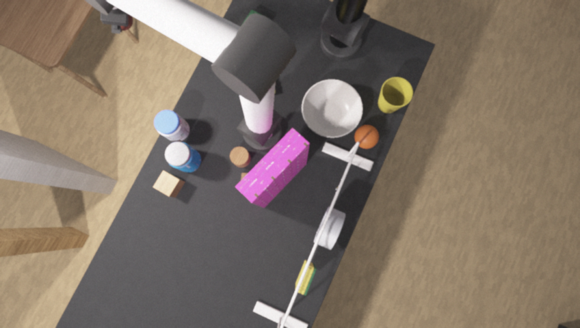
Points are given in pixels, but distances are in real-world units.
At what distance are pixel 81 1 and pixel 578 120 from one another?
270.5 centimetres

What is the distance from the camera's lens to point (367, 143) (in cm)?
105.5

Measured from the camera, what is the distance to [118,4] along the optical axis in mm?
643

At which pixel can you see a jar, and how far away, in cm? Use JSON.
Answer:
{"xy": [172, 126], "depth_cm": 102.8}

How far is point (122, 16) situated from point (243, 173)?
51.9 cm

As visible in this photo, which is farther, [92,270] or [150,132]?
[150,132]

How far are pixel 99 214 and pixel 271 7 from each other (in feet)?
4.960

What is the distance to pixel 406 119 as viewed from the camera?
6.681 feet

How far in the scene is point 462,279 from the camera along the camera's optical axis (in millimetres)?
1890

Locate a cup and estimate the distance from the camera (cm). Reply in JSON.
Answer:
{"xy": [394, 94], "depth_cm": 112.2}

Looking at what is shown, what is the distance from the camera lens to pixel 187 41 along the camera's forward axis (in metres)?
0.576

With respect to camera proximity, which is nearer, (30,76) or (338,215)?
(338,215)

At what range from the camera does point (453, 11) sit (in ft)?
7.018

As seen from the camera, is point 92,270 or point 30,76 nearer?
point 92,270

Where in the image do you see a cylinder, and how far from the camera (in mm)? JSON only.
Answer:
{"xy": [240, 156], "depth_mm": 1064}

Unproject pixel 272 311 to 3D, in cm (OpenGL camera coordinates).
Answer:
(-5.0, -42.9, -102.7)

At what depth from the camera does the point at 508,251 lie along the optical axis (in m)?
1.908

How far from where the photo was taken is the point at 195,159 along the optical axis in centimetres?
105.0

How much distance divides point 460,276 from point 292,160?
5.051 ft

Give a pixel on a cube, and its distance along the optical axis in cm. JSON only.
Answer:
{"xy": [169, 184], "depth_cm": 104.8}

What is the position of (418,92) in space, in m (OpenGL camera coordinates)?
(0.749, 0.415, -2.061)
